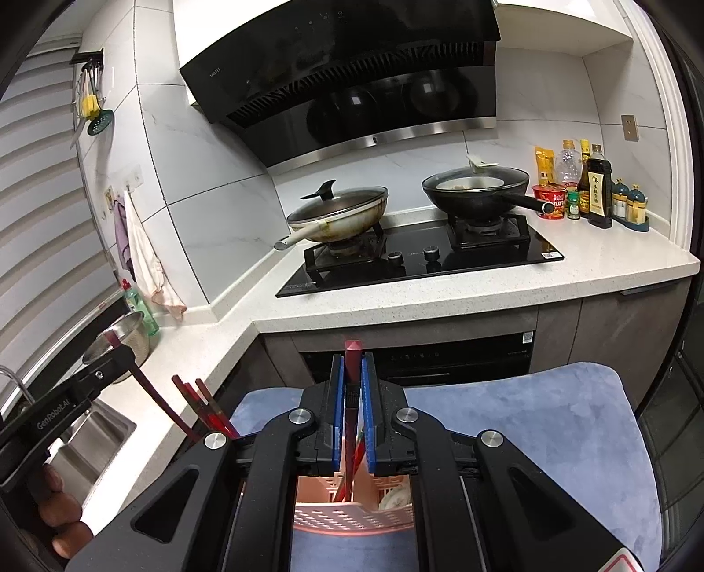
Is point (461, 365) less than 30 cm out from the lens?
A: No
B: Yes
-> A
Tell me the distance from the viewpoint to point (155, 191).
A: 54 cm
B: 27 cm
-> A
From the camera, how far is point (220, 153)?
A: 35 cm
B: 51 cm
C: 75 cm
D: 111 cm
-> C
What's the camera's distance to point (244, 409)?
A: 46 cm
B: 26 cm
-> A
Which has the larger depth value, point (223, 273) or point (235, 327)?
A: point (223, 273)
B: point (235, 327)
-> A
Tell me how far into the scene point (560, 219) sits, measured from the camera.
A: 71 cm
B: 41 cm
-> A
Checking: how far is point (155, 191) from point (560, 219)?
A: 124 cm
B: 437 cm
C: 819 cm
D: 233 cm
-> A
